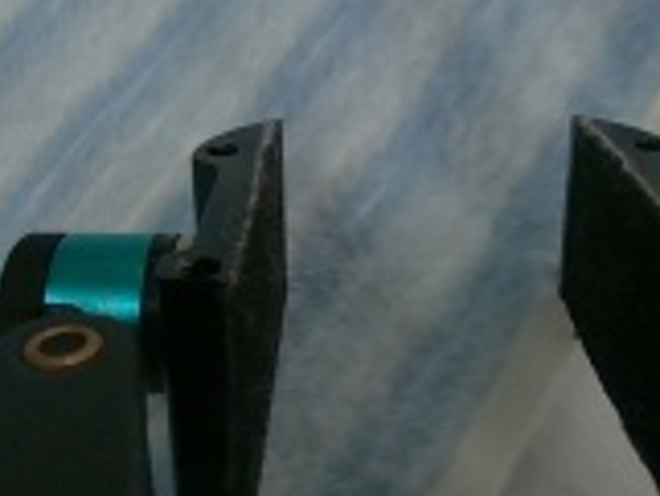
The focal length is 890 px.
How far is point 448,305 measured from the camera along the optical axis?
0.119 metres

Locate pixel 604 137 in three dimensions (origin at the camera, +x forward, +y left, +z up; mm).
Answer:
(91, -28, 11)

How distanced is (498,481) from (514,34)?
63mm

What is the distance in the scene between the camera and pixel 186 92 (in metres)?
0.130

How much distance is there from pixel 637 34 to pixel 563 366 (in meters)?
0.051

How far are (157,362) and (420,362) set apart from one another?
0.159ft

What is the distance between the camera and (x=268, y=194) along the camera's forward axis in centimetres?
9.1

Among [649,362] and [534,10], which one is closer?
[649,362]

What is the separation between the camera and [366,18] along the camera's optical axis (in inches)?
5.24

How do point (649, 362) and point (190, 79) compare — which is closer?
point (649, 362)

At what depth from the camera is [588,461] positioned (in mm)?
112

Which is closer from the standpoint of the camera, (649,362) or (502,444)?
(649,362)

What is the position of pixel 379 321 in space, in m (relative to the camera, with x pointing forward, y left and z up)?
(0.118, -0.006, -0.009)

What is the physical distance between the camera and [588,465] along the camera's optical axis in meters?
0.112

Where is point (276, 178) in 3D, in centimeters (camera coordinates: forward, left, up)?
(10.2, 0.6, 0.8)

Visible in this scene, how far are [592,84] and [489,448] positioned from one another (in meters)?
0.050

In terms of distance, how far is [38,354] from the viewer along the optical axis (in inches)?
2.72

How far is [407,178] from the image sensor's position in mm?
125

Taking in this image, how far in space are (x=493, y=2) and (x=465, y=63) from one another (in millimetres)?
12

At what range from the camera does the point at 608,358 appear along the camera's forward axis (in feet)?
0.298
